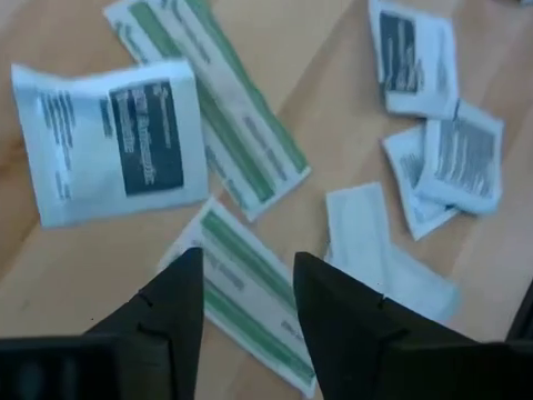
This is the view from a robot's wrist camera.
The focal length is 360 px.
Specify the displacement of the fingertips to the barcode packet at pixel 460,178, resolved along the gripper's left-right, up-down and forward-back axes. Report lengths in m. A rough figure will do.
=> right by 0.11; up by 0.01; forward by 0.07
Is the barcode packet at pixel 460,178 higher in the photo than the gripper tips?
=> yes
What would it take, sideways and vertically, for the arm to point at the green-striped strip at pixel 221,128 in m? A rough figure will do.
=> left by 0.01; up by 0.04
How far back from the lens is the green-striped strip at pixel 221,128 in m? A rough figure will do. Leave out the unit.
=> 0.13
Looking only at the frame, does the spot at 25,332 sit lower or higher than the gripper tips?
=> lower
